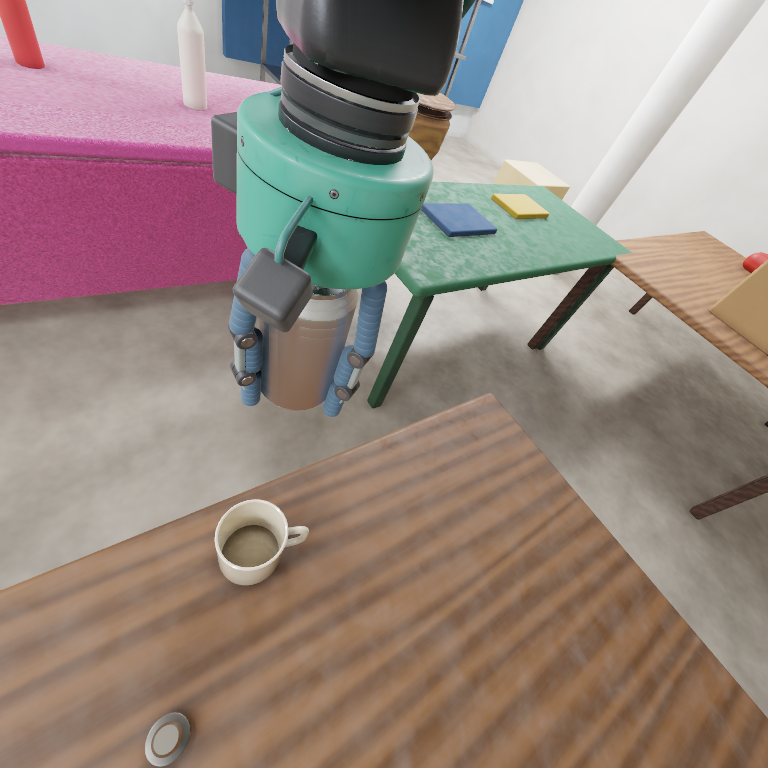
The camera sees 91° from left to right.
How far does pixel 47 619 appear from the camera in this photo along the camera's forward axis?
49.9 centimetres

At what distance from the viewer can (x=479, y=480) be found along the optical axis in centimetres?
84.0

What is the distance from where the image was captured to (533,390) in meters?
2.32

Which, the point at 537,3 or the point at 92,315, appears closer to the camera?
the point at 92,315

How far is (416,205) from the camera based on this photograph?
191 millimetres

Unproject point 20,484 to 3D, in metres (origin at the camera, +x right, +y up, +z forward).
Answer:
(-1.194, -0.330, 1.242)

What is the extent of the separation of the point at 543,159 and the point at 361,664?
18.108 ft

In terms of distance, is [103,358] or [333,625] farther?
[103,358]

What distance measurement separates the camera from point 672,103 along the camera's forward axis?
2468 millimetres

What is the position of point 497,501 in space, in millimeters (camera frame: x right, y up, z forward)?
(246, -255, 819)

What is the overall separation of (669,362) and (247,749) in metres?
3.62

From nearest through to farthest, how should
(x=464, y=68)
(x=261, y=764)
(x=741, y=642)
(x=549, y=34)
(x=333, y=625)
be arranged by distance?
(x=261, y=764) < (x=333, y=625) < (x=741, y=642) < (x=549, y=34) < (x=464, y=68)

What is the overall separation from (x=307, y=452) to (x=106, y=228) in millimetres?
1149

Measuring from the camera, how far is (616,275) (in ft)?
12.73

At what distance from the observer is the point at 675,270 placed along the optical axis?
212.8 centimetres

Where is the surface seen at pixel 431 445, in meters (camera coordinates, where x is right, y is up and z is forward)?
(0.108, -0.140, 0.862)

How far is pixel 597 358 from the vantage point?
109.00 inches

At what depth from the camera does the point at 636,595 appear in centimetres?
77.5

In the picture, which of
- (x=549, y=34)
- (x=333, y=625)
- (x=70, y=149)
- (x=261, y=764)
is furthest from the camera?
(x=549, y=34)

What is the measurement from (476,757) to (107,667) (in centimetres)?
51.8

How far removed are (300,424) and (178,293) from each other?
99.6 centimetres

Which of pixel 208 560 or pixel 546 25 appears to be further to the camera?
pixel 546 25

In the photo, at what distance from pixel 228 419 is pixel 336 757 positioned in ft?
4.28
